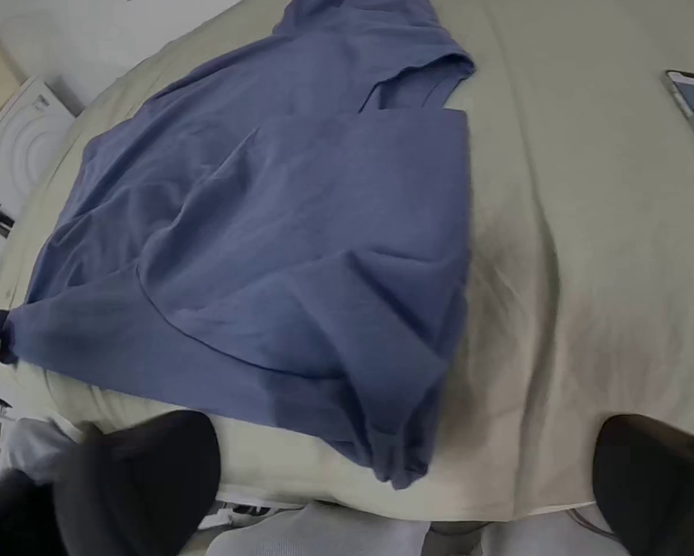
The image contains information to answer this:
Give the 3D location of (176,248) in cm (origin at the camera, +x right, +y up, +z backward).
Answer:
(-12.7, 2.0, -22.9)

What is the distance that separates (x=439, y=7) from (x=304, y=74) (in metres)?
0.171

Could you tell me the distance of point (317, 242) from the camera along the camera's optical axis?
0.601ft

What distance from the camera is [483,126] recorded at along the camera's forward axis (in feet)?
0.594

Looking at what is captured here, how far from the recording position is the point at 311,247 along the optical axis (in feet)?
0.602

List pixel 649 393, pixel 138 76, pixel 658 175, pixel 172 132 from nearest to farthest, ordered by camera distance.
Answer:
pixel 649 393
pixel 658 175
pixel 172 132
pixel 138 76

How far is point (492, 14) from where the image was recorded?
0.779ft

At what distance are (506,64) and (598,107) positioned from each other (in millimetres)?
83

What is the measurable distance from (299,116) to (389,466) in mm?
240

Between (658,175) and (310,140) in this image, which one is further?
(310,140)

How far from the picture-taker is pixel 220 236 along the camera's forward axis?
22.2 centimetres

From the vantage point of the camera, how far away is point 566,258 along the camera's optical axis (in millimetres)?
130

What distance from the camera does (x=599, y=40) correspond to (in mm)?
177

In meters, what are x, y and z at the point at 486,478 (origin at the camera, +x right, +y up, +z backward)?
(0.054, -0.084, -0.113)

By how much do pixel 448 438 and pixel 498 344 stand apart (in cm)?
4.6

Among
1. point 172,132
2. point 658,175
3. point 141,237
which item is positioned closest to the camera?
point 658,175

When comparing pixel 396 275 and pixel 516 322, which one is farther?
pixel 396 275

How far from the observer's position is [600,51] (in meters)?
0.172

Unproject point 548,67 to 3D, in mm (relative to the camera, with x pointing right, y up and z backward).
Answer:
(147, 160, -184)

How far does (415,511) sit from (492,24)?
0.375 m

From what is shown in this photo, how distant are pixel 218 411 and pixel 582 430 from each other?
206mm

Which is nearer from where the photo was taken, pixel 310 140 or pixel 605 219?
pixel 605 219

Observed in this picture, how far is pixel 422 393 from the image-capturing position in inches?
4.89
